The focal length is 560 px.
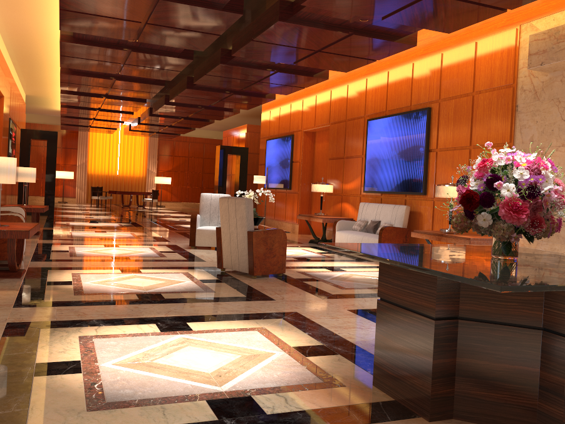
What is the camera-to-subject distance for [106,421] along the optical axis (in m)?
2.49

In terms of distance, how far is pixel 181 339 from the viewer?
3875mm

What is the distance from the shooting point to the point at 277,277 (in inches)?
271

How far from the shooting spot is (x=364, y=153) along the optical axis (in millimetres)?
11115

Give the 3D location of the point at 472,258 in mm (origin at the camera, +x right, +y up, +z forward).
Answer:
(1030, -254, 2996)

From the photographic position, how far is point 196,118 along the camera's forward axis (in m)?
18.5

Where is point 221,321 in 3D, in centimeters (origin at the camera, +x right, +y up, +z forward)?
(-49, -87, 444)

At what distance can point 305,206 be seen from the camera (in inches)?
560

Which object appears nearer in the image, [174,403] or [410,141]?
[174,403]

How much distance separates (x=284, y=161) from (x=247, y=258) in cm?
852

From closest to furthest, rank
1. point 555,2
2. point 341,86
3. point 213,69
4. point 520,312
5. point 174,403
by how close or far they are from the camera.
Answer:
point 520,312
point 174,403
point 555,2
point 213,69
point 341,86

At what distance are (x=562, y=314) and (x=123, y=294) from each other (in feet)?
13.2

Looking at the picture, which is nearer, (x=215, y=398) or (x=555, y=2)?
(x=215, y=398)

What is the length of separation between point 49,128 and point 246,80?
19009 millimetres

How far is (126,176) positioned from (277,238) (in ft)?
75.4

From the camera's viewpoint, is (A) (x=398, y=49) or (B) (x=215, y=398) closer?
(B) (x=215, y=398)

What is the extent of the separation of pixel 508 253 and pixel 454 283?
53 centimetres

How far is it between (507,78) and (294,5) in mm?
3085

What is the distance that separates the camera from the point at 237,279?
21.5ft

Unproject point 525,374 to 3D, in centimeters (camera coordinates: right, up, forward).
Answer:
(112, -75, 256)

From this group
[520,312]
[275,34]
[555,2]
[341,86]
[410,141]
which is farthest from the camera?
[341,86]

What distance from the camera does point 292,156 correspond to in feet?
47.8

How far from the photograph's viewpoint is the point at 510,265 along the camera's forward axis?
2.75 m
